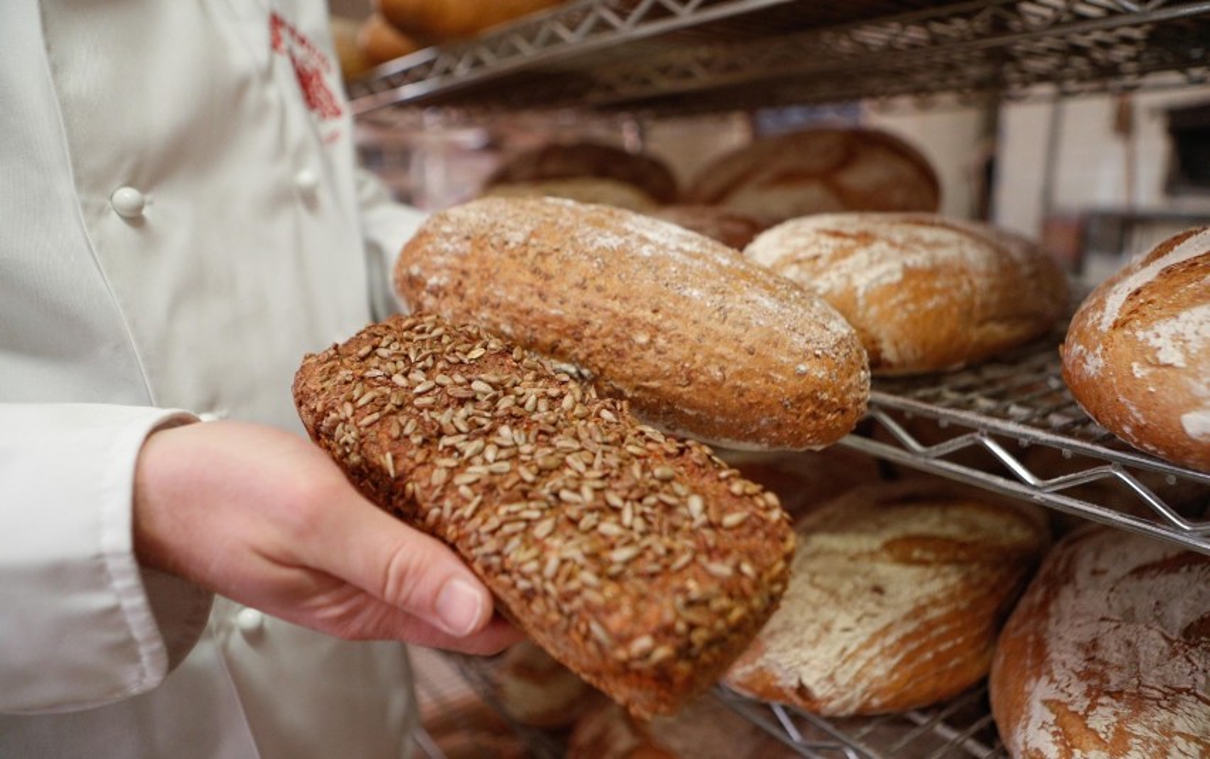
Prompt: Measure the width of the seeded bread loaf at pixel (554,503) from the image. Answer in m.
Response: 0.094 m

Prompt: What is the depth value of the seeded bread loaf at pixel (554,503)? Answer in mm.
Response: 353 mm

